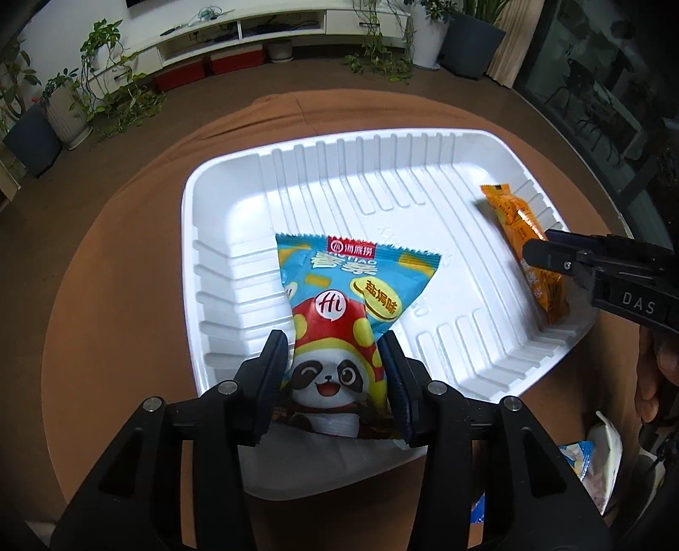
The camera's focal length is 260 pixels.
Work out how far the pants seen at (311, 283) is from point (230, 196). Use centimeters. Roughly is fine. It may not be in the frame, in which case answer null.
null
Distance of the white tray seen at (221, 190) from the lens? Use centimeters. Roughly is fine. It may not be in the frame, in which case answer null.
roughly 21cm
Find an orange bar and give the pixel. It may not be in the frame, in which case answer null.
(518, 244)
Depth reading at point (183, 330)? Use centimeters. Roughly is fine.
roughly 17cm
